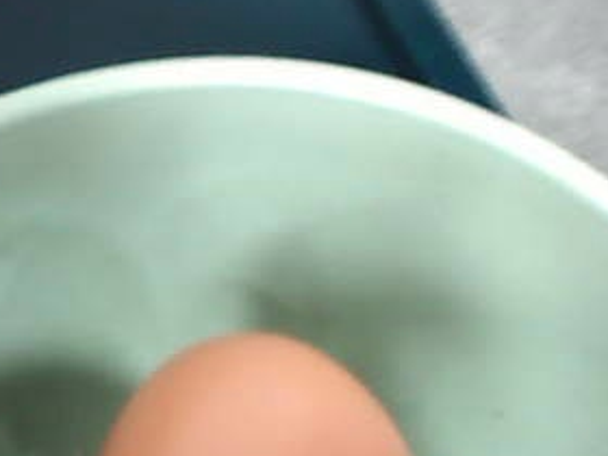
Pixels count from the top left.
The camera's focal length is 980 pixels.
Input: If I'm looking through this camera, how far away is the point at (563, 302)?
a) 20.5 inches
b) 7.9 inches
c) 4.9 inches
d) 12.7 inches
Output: c
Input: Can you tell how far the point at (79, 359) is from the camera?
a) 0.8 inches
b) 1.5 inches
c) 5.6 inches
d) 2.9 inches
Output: c
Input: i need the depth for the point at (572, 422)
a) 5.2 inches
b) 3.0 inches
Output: a
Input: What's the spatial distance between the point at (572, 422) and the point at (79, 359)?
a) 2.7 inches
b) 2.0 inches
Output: a
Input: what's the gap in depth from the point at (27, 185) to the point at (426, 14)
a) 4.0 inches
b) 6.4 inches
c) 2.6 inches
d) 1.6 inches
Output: c
